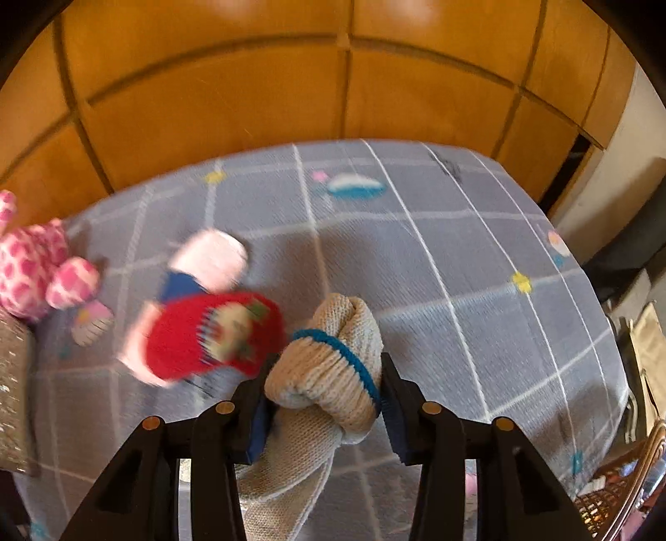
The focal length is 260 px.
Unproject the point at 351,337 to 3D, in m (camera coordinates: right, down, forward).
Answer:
(0.009, 0.018, 0.097)

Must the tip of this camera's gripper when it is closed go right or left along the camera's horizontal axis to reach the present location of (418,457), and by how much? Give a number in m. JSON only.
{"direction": "right", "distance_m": 0.027}

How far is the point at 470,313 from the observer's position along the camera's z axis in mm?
216

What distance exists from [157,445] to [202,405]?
4.88 inches

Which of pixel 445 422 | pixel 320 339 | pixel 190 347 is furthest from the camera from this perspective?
pixel 190 347

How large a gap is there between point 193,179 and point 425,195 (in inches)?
12.70

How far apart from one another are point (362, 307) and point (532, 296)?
0.256 m

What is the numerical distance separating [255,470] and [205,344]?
9.3 cm

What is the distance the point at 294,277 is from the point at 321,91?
29.4cm

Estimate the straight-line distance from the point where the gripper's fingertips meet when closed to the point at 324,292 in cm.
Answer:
9.7

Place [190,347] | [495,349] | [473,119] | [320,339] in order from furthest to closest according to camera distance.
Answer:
[473,119], [495,349], [190,347], [320,339]

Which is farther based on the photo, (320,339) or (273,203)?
(273,203)

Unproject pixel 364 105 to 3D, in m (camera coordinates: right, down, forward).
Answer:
(0.058, -0.296, 0.331)

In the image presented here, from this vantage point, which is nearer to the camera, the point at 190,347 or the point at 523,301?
the point at 190,347

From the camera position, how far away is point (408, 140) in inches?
15.88

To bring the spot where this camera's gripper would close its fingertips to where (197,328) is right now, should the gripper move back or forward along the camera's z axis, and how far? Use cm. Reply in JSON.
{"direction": "forward", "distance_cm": 2.1}

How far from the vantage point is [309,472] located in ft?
0.261

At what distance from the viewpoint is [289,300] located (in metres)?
0.214

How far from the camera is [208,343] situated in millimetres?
150

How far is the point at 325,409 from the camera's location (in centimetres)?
8.4

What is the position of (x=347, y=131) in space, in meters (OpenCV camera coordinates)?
(0.033, -0.264, 0.368)

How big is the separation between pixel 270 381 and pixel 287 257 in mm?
164

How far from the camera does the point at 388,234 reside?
0.261 meters

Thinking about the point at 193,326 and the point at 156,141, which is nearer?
the point at 193,326

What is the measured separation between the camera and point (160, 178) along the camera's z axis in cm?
30.9

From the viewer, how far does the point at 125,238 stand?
24.3cm

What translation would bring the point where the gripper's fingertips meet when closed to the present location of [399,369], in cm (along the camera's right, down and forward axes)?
(5.4, 2.6, 5.7)
